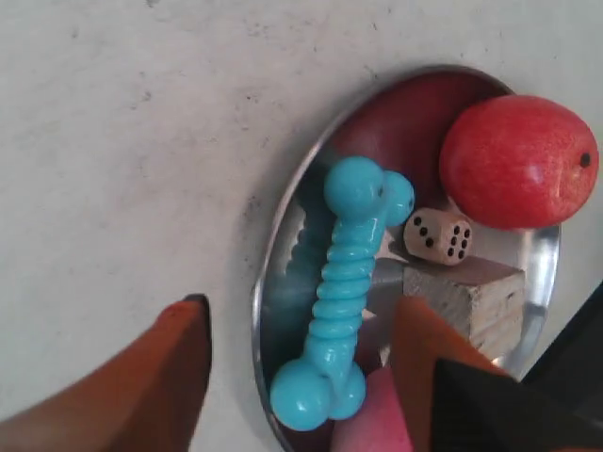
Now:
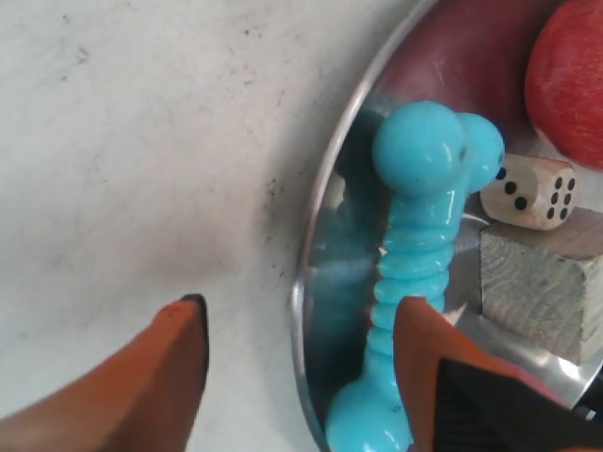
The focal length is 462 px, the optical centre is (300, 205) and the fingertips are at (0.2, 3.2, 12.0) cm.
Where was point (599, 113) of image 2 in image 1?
[482, 182]
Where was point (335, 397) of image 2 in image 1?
[280, 370]
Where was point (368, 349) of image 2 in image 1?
[308, 334]
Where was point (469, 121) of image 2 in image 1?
[391, 175]
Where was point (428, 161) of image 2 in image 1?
[357, 193]
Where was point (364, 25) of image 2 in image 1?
[325, 104]
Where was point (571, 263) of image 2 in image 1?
[462, 287]
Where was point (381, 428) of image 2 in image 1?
[311, 391]
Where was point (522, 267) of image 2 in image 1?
[430, 293]
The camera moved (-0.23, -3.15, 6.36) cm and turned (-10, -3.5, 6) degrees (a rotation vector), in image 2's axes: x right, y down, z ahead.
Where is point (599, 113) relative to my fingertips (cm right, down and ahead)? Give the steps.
In image 1: (482, 182)
Lens distortion: small
With the camera's turn undone = (482, 182) rotated by (10, 3.5, -6) degrees = (513, 76)
Parallax in x = 513 - 599 = -86 px
Pixels from centre = 513 - 300 = 213 px
Depth = (focal length × move right - pixels from centre × move ahead) / parallax = (462 × (-0.23) - 213 × 6.36) / (-86) = (-106.26 - 1354.68) / (-86) = -1460.94 / (-86) = 17.0 cm
Right of the camera = (x - centre x) × depth / focal length = (599 - 300) × 17.0 / 462 = 11.0 cm
Down from the camera = (y - centre y) × depth / focal length = (113 - 205) × 17.0 / 462 = -3.4 cm
Offset = (right, down, depth) - fingertips = (11.0, -3.4, 17.0) - (0.2, 3.2, 12.0) = (10.8, -6.6, 5.0) cm
Between the fingers? no
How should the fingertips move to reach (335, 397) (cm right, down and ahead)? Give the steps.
In image 1: (280, 370)
Lens distortion: small
With the camera's turn undone = (280, 370) rotated by (10, 3.5, -6) degrees = (321, 283)
Parallax in y = 283 - 397 = -114 px
Pixels from centre = 283 - 205 = 78 px
Depth = (focal length × move down - pixels from centre × move ahead) / parallax = (462 × (-3.15) - 78 × 6.36) / (-114) = (-1455.3 - 496.08) / (-114) = -1951.38 / (-114) = 17.1 cm
Right of the camera = (x - centre x) × depth / focal length = (335 - 300) × 17.1 / 462 = 1.3 cm
Down from the camera = (y - centre y) × depth / focal length = (397 - 205) × 17.1 / 462 = 7.1 cm
Offset = (right, down, depth) - fingertips = (1.3, 7.1, 17.1) - (0.2, 3.2, 12.0) = (1.1, 3.9, 5.1) cm
Between the fingers? no
